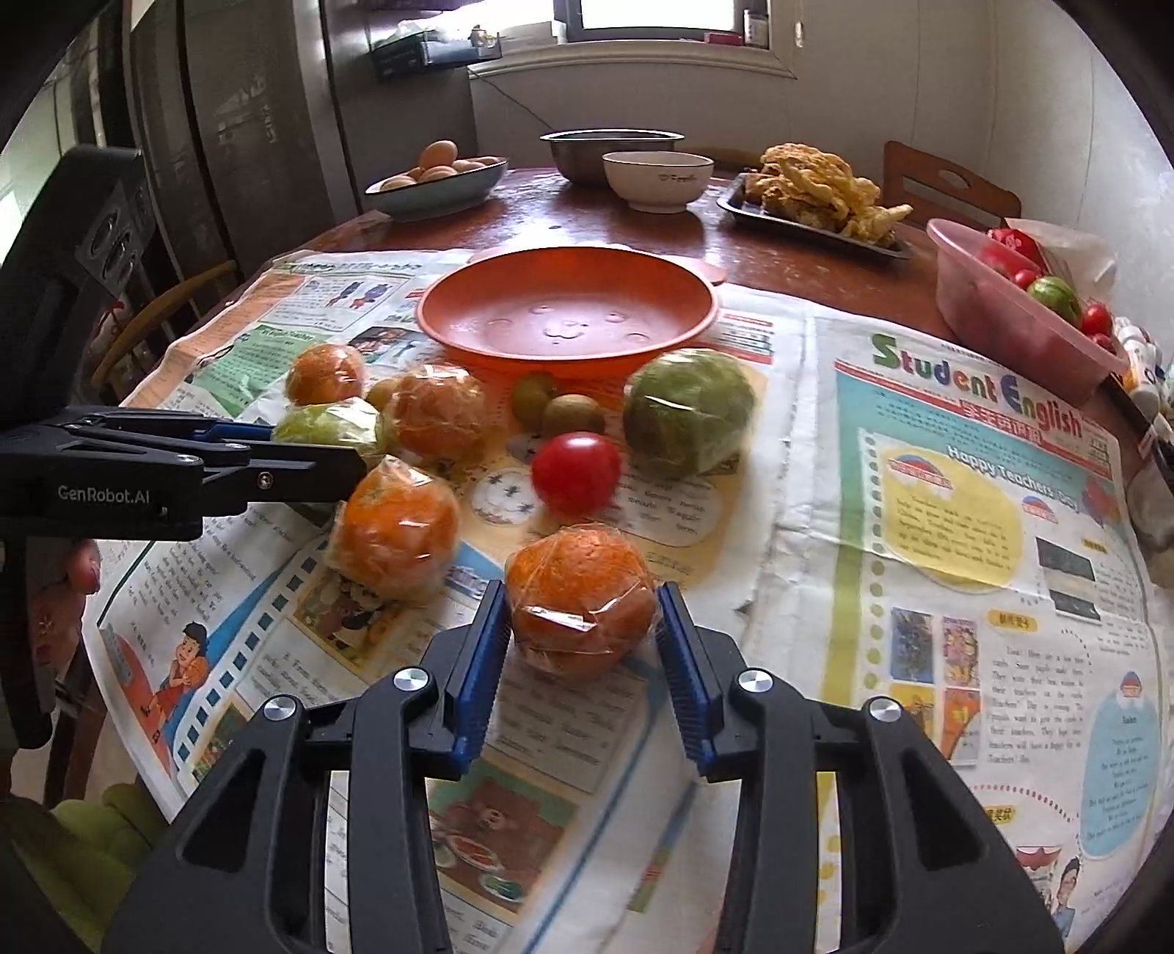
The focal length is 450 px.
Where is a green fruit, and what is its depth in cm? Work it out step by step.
Position in the image: (572, 412)
Opposite edges: (543, 417), (603, 412)
Span in pixels = √((603 − 543)² + (417 − 412)²) = 60 px
Real span ≈ 2.2 cm
Depth = focal length × real span ÷ span in pixels = 450 × 2.2 ÷ 60 = 16.5 cm
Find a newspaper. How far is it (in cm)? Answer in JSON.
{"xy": [544, 839], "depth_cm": 8.9}
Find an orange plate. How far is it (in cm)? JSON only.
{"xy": [572, 310], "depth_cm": 24.8}
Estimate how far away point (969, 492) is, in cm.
15.0
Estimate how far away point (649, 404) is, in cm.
14.5
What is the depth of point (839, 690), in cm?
10.8
